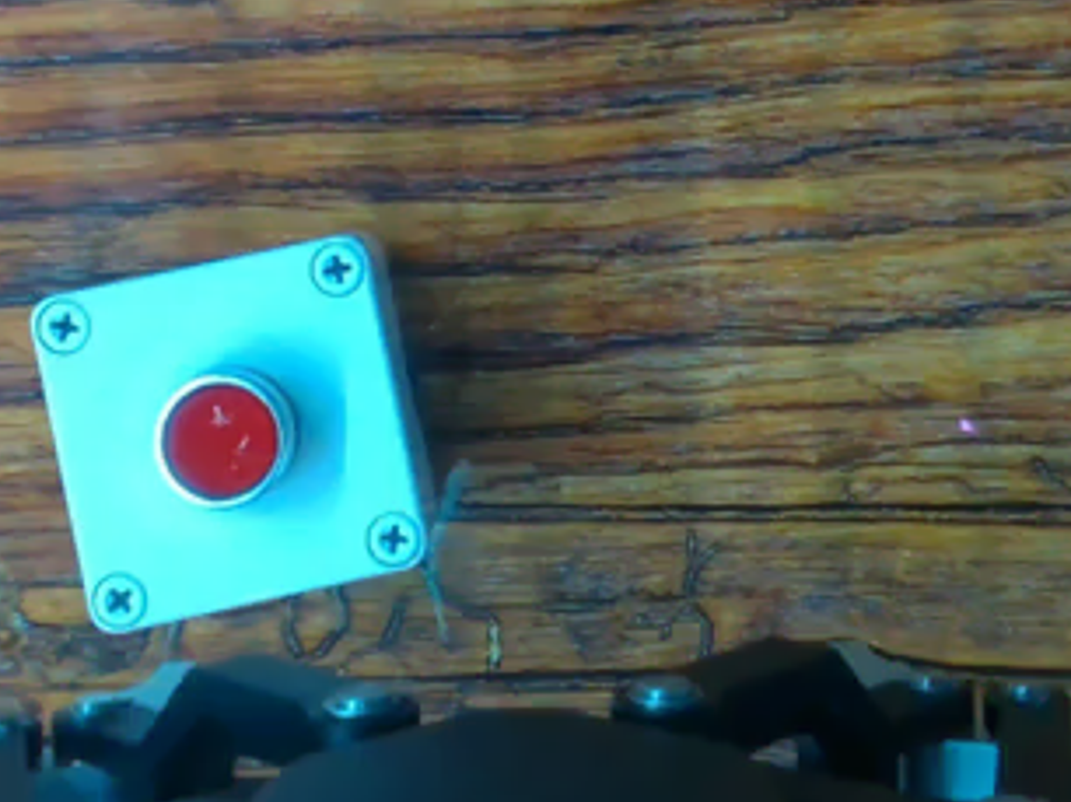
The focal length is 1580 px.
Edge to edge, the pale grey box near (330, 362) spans 0.073 m.
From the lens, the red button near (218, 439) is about 0.315 m away.
